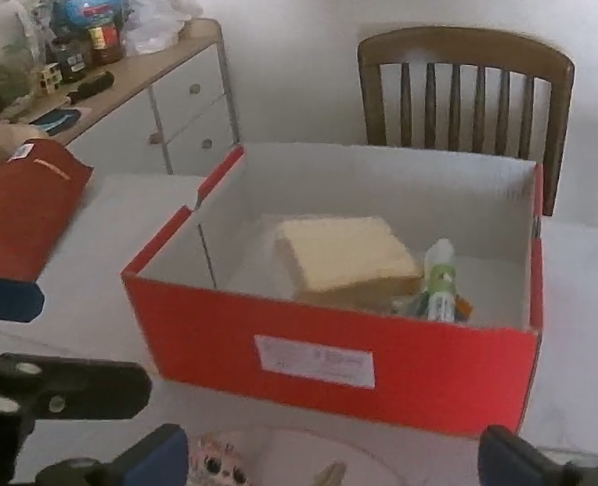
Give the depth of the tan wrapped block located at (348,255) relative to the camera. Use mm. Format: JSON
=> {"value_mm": 444}
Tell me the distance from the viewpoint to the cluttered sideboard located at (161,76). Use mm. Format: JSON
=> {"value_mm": 1115}
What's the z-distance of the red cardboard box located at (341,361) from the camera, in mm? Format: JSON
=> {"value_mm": 365}
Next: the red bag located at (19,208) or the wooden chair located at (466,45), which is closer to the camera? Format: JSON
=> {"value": "red bag"}
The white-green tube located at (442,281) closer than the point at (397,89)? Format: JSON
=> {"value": true}
